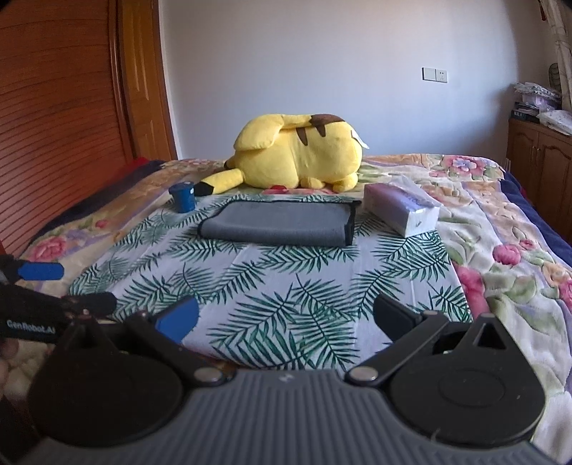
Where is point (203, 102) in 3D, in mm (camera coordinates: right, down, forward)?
(-621, -982, 1715)

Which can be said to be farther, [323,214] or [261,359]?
[323,214]

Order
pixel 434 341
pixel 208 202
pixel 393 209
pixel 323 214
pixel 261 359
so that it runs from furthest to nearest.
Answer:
pixel 208 202 → pixel 323 214 → pixel 393 209 → pixel 261 359 → pixel 434 341

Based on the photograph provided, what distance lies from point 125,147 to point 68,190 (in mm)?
328

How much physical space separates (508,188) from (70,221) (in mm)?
1390

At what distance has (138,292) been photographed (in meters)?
0.369

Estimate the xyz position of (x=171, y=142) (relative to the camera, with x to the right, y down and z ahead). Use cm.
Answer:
(-91.1, -72.1, 184.4)

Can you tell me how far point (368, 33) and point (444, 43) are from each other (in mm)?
495

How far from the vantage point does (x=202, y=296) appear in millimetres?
359

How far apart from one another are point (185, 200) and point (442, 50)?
66.50 inches

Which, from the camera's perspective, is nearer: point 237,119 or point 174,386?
point 174,386

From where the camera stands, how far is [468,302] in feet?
1.017

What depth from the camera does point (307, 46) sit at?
4.475 feet

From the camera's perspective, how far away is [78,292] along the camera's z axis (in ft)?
1.189

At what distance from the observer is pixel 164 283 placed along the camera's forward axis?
15.34 inches

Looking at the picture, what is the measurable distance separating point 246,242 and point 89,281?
32.2cm

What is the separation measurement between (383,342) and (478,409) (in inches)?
9.96

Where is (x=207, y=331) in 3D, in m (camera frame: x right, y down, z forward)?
(-0.097, 0.116, 0.294)

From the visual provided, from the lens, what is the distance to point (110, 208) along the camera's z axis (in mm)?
677

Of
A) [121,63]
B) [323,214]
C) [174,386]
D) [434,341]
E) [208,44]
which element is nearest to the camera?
[174,386]

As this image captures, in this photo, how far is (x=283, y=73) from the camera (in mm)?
1492

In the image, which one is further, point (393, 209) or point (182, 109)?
point (182, 109)

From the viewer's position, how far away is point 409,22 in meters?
1.101
